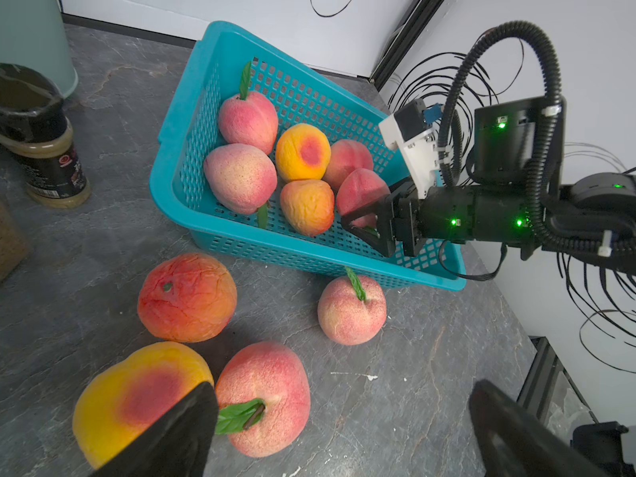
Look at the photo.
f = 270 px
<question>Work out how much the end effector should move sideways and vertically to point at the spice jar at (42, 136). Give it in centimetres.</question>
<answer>20.3 cm left and 6.6 cm up.</answer>
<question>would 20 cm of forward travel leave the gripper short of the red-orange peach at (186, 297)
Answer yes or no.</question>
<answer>No.</answer>
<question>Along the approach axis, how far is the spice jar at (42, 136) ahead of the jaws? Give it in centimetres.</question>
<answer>Approx. 12.9 cm.</answer>
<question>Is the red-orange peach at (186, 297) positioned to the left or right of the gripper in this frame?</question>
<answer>Left.</answer>
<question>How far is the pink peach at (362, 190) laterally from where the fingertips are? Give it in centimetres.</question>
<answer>2.5 cm right.</answer>
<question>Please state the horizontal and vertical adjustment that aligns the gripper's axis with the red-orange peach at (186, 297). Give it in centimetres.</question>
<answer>11.9 cm left and 4.0 cm down.</answer>
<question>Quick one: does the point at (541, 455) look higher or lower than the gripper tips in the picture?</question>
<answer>Lower.</answer>
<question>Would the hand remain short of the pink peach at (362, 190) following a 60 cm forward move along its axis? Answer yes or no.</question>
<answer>No.</answer>
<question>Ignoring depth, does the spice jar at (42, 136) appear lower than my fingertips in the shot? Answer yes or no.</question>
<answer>No.</answer>
